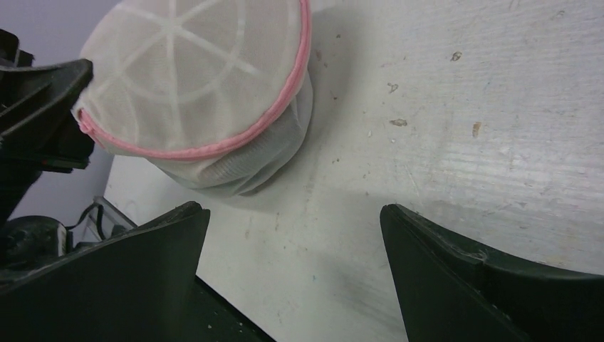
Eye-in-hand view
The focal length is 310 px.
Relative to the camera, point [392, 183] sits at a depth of 17 cm.
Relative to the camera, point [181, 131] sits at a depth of 18 cm.
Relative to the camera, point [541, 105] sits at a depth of 13 cm.
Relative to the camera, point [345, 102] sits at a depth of 21 cm.
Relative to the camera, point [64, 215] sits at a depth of 60 cm.
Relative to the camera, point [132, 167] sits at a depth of 52 cm.
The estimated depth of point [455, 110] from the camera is 16 cm.
